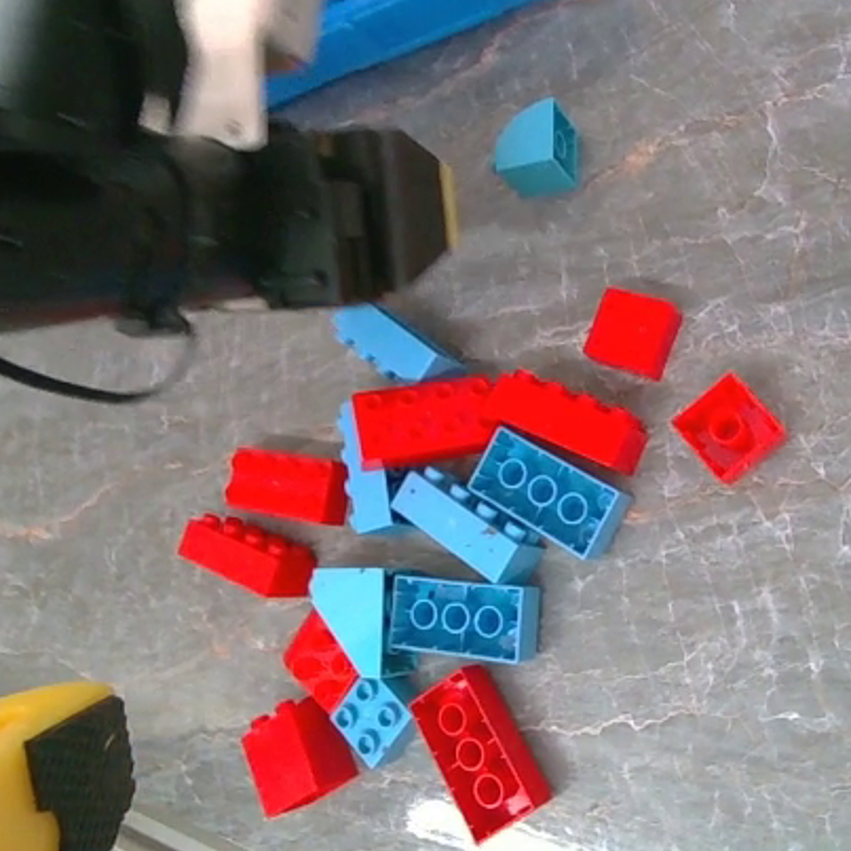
Operator: How far in the gripper's pointing direction does the small red studded plastic brick located at (727, 425) lie beyond the fingertips (centimeters)? Use a full sentence.
Robot: To be level with the small red studded plastic brick located at (727, 425), the gripper must still advance 22.4cm.
Operator: my fingertips and the blue bin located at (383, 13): how far apart (centimeters)? Use a full sentence.
Robot: The blue bin lies roughly 40.0cm from the fingertips.
Operator: Measure the sideways offset of the light blue brick located at (431, 501) from the jaws. (in centimeters) Use a full sentence.
Robot: The side offset from the fingertips to the light blue brick located at (431, 501) works out to 4.0cm to the left.
Operator: What lateral correction lines the TCP up with the small red studded plastic brick located at (727, 425) (centimeters)? Use a full sentence.
Robot: Compared with the fingertips, the small red studded plastic brick located at (727, 425) sits off to the side by 8.1cm to the right.
